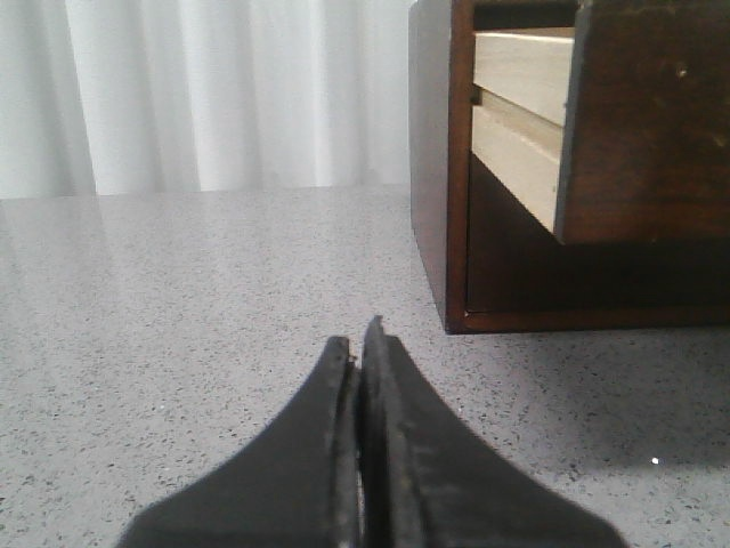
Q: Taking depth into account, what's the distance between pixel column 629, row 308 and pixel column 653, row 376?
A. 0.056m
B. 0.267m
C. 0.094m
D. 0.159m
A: A
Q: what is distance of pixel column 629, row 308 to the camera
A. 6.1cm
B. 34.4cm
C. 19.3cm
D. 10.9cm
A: B
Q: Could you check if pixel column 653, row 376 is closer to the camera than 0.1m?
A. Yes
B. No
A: B
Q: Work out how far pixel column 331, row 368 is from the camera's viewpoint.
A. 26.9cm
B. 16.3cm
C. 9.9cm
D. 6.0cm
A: C
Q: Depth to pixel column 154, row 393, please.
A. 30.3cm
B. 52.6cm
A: A
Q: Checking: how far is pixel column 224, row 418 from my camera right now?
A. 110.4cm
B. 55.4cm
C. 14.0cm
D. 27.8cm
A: D
